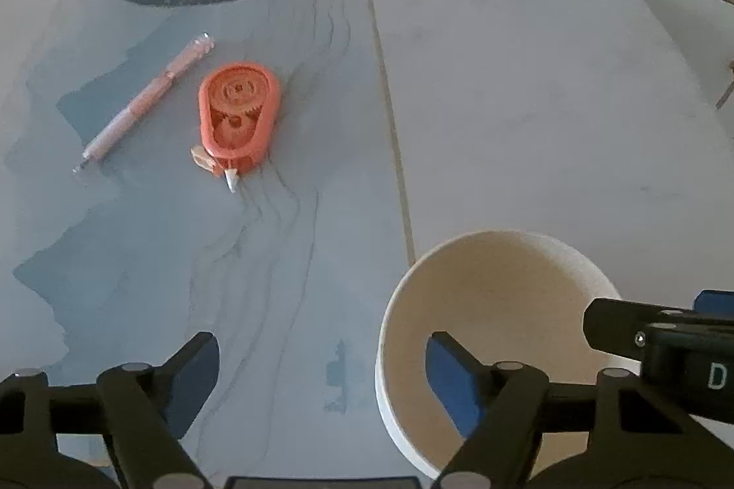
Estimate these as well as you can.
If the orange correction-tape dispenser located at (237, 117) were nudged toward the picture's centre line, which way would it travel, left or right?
Right

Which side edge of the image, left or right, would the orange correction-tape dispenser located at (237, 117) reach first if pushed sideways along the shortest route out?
Left

